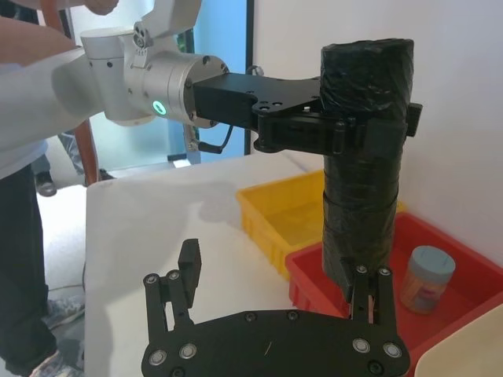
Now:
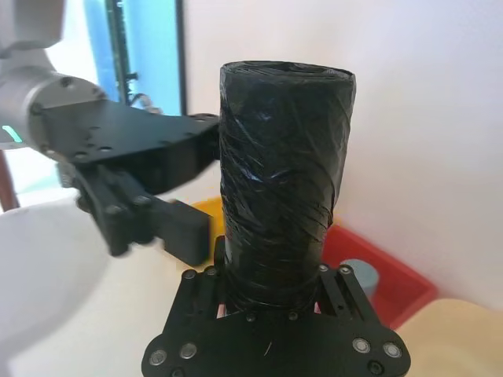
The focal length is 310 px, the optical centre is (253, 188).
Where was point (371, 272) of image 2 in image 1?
[446, 261]
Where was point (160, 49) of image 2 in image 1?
[227, 36]
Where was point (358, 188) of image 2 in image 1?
[435, 175]
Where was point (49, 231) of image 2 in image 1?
[130, 202]
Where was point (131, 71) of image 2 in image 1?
hidden
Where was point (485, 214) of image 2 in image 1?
out of view
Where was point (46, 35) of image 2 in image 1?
[174, 13]
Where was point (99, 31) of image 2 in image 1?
hidden
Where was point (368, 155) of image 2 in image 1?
[449, 140]
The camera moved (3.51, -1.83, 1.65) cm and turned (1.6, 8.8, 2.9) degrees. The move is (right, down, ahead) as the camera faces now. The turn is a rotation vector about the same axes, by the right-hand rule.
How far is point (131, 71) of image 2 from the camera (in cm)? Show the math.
Match in image 1: hidden, so can't triangulate
Depth by eye ≈ 153.3 cm
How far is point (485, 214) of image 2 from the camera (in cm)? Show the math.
Match in image 1: out of view, so can't triangulate
Depth by eye ≈ 34.2 cm
